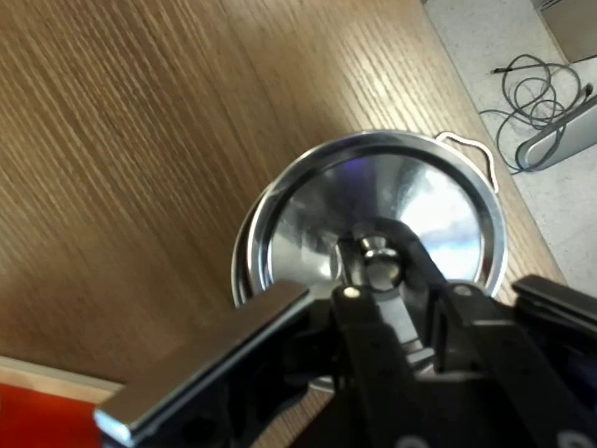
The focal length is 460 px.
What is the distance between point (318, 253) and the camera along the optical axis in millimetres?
180

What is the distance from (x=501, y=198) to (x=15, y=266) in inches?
9.23

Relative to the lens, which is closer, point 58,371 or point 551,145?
point 58,371

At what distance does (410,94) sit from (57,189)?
16.8cm

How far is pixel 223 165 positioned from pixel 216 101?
0.095ft

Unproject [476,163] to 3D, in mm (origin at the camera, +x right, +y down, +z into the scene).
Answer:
(87, -29, 220)

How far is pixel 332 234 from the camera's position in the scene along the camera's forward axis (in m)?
0.178

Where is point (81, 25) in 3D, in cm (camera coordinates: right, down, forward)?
(-9.4, -8.6, 20.1)

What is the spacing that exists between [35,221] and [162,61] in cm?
9.3

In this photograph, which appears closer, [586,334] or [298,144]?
[586,334]

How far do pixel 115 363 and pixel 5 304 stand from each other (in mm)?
57

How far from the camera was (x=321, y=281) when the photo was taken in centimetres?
18.2

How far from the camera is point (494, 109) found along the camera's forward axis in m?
1.023

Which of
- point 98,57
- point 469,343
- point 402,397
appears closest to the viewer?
point 402,397

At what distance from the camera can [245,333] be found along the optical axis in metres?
0.106

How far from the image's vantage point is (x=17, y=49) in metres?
0.201

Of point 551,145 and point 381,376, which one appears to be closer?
point 381,376

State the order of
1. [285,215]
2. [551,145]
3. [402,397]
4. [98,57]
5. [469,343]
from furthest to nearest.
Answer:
[551,145], [98,57], [285,215], [469,343], [402,397]

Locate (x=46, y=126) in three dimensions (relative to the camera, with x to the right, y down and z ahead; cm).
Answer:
(-11.2, -4.4, 20.6)

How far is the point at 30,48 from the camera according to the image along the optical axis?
201 mm

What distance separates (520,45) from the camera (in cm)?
100.5

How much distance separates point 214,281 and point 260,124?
7.7 cm

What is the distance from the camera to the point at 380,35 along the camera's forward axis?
20.9 centimetres
